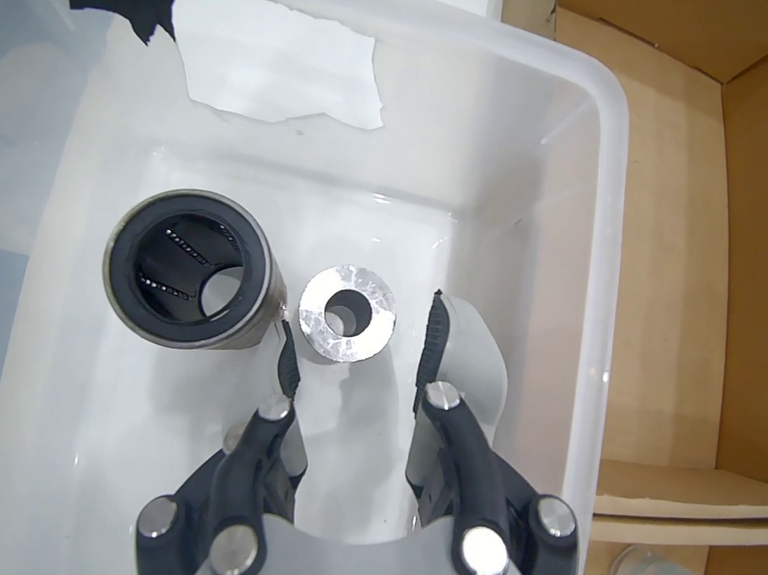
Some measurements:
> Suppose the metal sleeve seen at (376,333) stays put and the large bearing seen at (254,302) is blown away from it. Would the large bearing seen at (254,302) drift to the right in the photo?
no
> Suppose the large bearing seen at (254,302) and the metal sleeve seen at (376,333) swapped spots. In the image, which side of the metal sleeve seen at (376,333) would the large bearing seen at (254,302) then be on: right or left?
right
